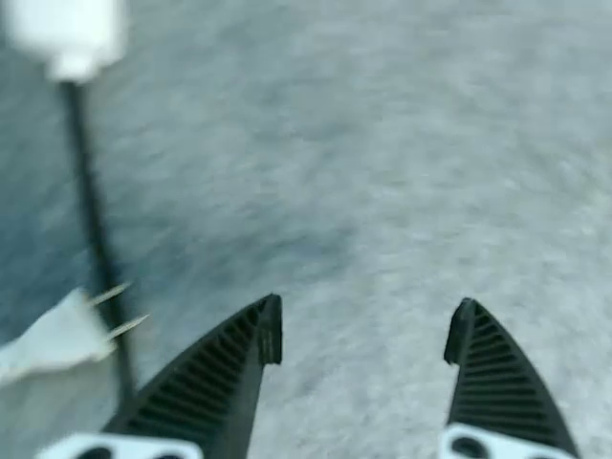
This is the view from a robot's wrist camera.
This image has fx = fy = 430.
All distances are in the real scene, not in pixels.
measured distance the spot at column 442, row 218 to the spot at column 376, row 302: 4.3 centimetres.
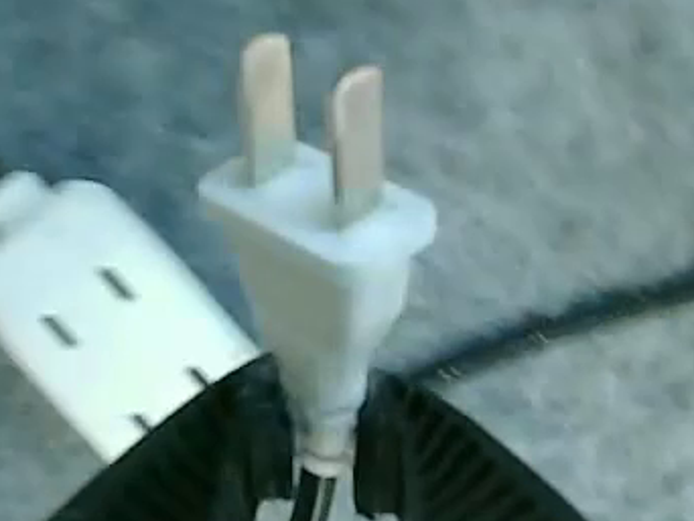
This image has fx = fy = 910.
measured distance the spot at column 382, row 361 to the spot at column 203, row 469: 7.7 centimetres.
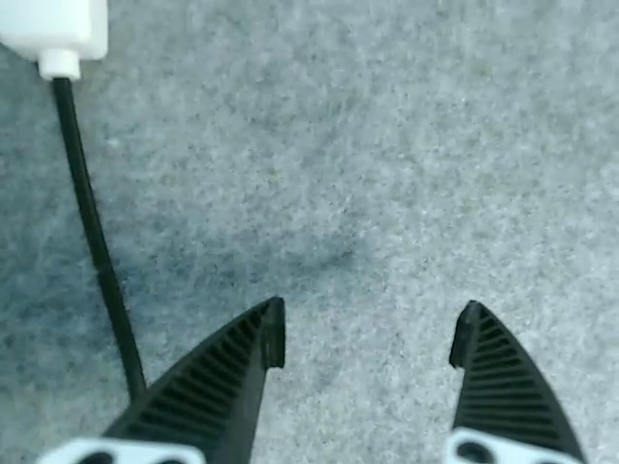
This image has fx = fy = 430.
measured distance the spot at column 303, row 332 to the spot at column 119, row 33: 12.2 centimetres.
